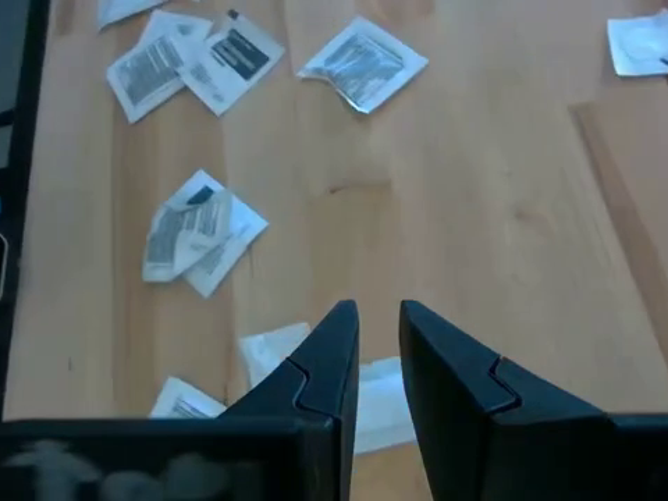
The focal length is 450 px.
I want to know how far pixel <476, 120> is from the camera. 22.1 centimetres
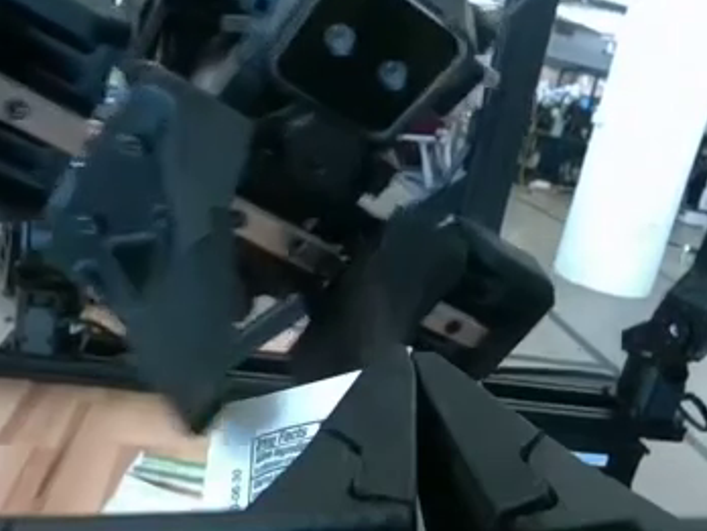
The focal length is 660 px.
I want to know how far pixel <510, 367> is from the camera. 74.2 centimetres
